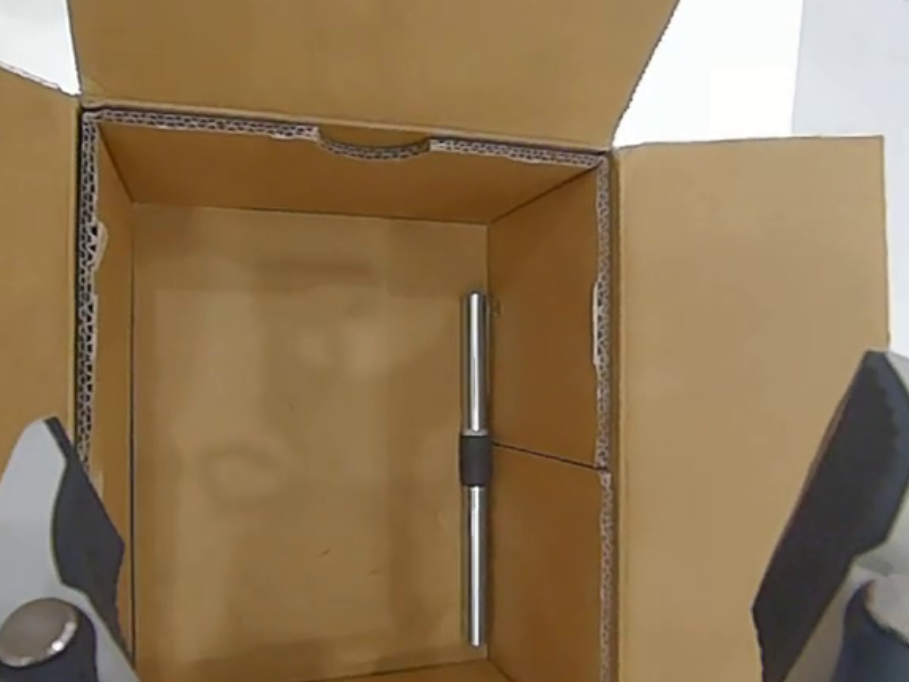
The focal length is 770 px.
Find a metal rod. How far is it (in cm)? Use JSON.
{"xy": [475, 445], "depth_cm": 48.7}
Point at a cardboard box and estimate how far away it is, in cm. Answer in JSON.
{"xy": [369, 37], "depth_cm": 29.4}
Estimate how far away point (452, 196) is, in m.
0.425
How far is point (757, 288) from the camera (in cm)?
34.8
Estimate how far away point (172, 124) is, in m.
0.310
